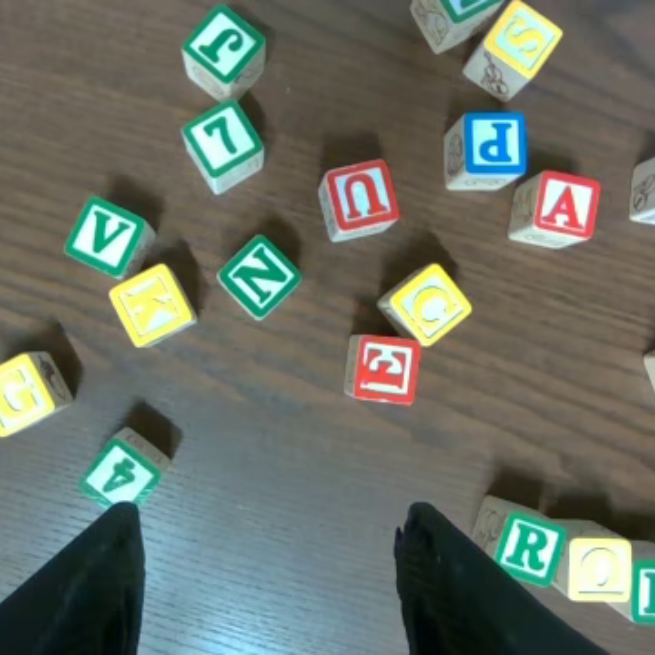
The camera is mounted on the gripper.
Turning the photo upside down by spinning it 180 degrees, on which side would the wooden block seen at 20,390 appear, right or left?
Right.

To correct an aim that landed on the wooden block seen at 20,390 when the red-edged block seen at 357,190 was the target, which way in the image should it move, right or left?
Right.

